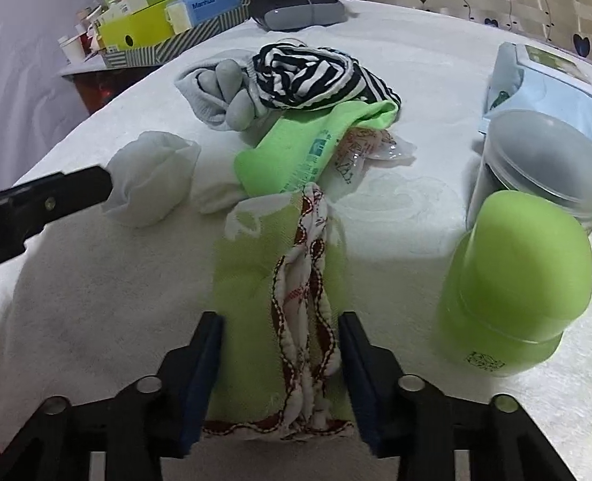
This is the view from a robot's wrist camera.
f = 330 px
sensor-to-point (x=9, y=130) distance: 719 mm.
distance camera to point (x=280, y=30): 416 mm.
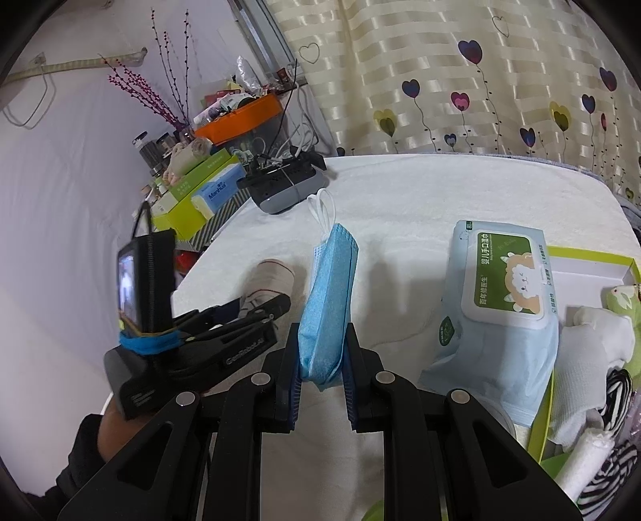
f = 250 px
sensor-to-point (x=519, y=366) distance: 102 mm.
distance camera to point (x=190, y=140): 758 mm.
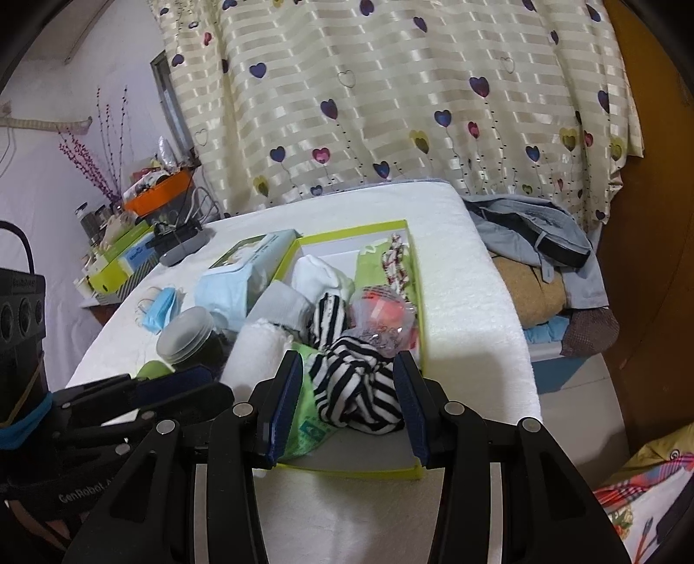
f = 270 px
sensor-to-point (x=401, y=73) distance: 496 mm.
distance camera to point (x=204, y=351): 216 mm.
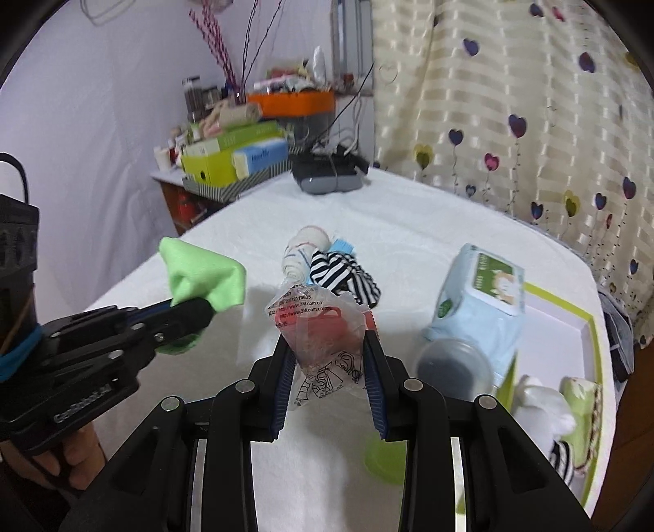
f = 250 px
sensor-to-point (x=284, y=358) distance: 95 mm.
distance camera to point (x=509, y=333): 178 mm.
